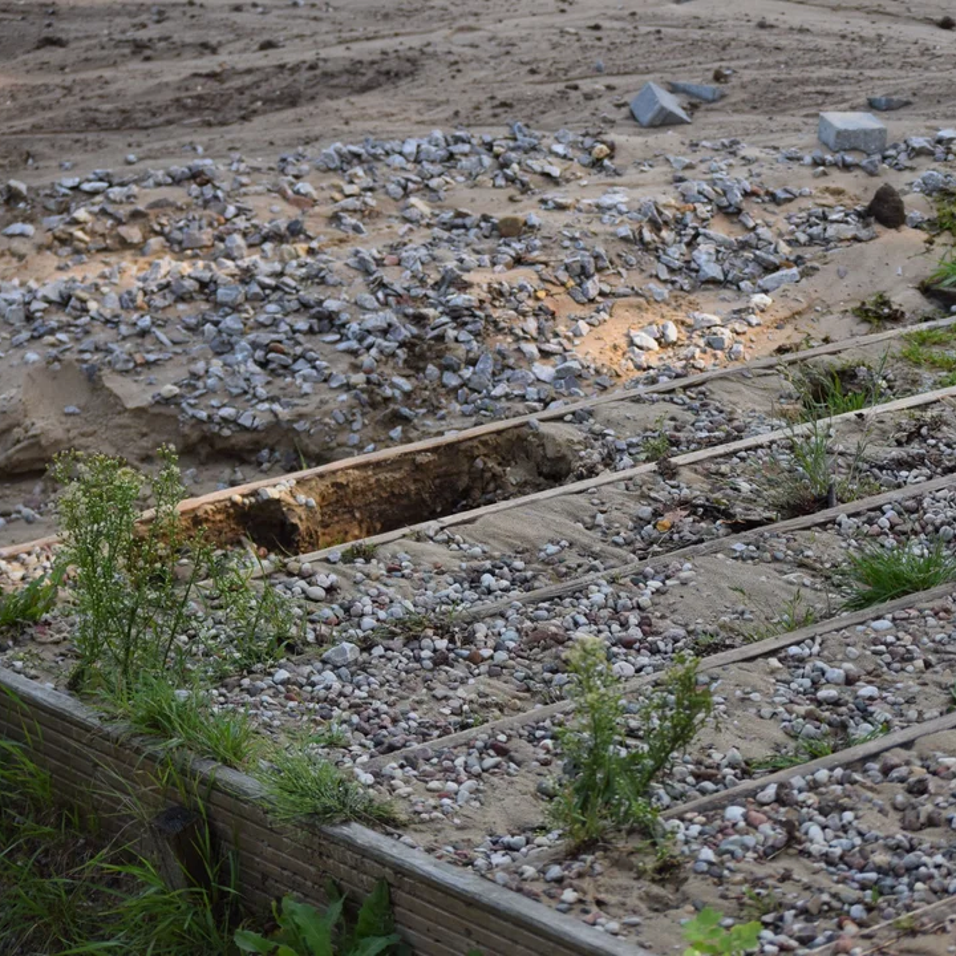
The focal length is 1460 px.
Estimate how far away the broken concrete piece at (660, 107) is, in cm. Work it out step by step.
Edges: (630, 110), (686, 111)
True size ~ 31.2 cm
Size in pixels = sqrt((686 - 630)**2 + (111 - 110)**2) = 56 px
Distance from the camera = focal length * true size / size in pixels = 1460 * 31.2 / 56 = 813.4 cm
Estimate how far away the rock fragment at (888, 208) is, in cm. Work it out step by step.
Edges: (869, 201), (905, 222)
True size ~ 20.0 cm
Size in pixels = sqrt((905 - 869)**2 + (222 - 201)**2) = 42 px
Distance from the camera = focal length * true size / size in pixels = 1460 * 20.0 / 42 = 695.2 cm
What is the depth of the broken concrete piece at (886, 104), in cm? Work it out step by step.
Edges: (867, 103), (912, 103)
True size ~ 26.4 cm
Size in pixels = 912 - 867 = 45 px
Distance from the camera = focal length * true size / size in pixels = 1460 * 26.4 / 45 = 856.5 cm
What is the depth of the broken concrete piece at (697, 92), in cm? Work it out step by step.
Edges: (670, 90), (725, 94)
True size ~ 32.7 cm
Size in pixels = sqrt((725 - 670)**2 + (94 - 90)**2) = 55 px
Distance from the camera = focal length * true size / size in pixels = 1460 * 32.7 / 55 = 868.0 cm
